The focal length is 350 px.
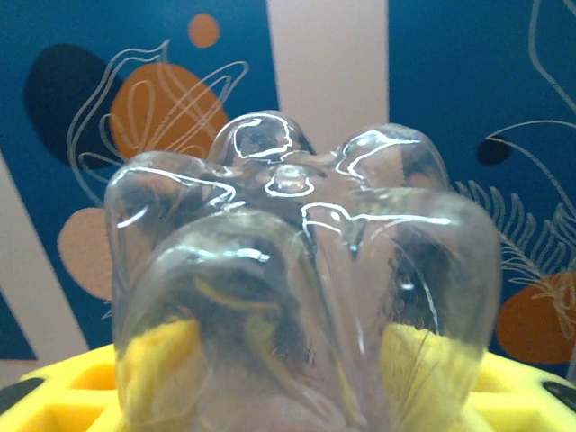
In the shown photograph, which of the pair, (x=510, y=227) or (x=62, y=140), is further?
(x=62, y=140)

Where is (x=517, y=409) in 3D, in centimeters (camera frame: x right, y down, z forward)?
(3.8, 3.2, 5.8)

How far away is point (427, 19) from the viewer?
35.8 centimetres

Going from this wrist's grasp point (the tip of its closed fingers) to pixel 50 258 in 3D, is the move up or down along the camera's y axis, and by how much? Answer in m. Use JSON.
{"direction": "down", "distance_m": 0.036}

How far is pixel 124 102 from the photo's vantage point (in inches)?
17.58

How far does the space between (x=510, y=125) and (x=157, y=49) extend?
412mm

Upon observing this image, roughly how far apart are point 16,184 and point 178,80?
0.31 m

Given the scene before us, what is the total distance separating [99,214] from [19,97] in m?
0.18

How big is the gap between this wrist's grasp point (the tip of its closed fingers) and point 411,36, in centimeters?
37.4

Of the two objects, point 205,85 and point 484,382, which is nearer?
point 484,382

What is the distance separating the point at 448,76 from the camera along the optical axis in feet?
1.23

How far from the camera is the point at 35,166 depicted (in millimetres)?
506

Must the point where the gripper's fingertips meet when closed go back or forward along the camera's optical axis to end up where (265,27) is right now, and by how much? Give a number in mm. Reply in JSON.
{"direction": "forward", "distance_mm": 293}

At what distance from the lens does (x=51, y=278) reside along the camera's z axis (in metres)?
0.59

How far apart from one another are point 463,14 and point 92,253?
0.59 meters

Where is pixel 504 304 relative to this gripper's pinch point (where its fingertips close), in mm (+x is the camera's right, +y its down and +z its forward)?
(297, 87, 385)

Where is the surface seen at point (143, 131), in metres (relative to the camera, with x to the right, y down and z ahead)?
(-0.185, -0.109, 0.458)

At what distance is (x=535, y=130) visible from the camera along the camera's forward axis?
0.38 m

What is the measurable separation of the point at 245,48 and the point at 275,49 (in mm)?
35

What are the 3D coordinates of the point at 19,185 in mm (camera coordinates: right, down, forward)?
(-399, -45, 524)

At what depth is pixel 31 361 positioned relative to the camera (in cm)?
69.2

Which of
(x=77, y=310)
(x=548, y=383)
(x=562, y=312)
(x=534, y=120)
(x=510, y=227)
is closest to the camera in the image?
(x=548, y=383)

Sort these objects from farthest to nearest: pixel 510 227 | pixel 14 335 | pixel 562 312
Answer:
pixel 14 335 → pixel 562 312 → pixel 510 227

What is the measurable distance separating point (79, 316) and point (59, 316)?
0.04 meters

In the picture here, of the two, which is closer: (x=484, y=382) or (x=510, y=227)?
(x=484, y=382)

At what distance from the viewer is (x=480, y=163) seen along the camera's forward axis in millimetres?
406

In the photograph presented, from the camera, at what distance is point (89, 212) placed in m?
0.52
